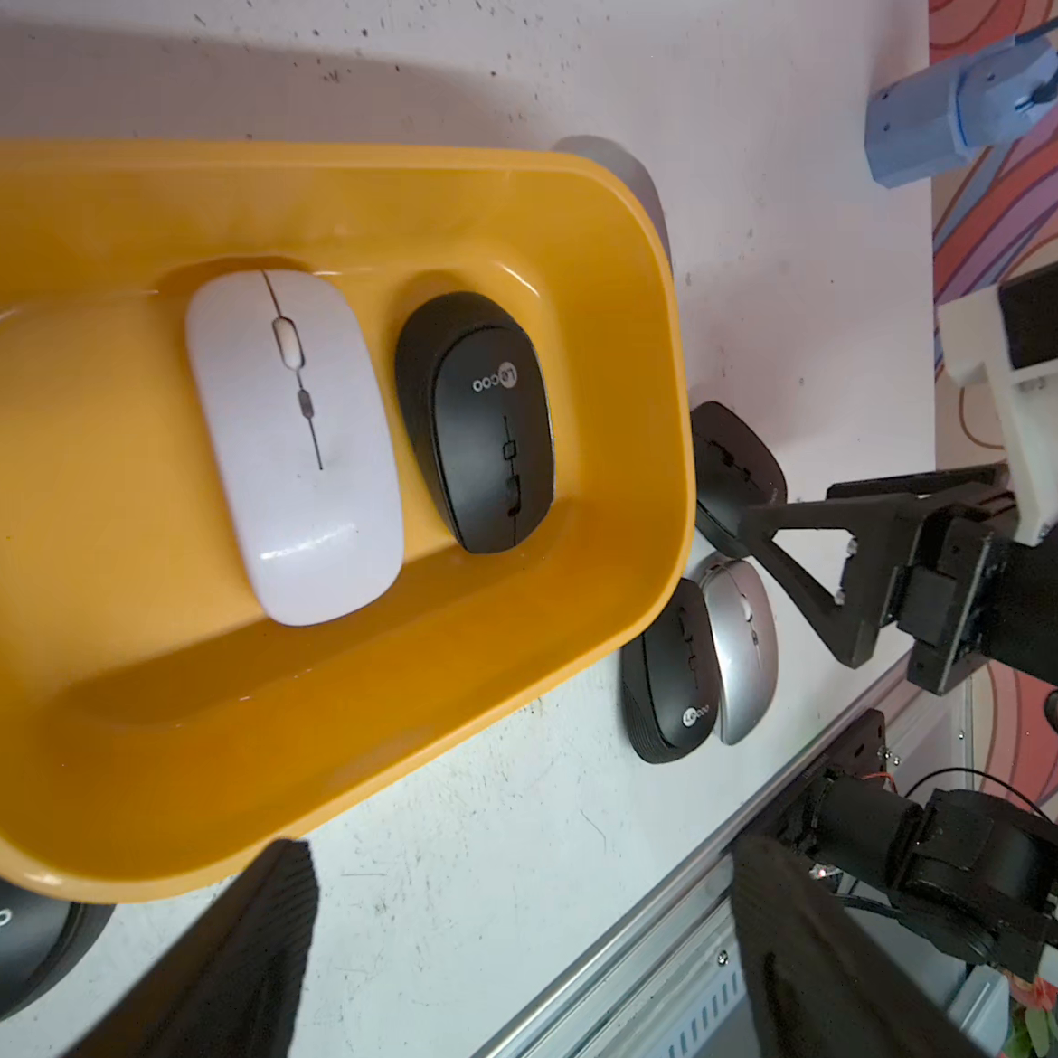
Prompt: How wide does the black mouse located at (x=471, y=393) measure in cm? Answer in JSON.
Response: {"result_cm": 5.6}

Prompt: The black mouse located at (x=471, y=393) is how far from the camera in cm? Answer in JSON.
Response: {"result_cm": 22.5}

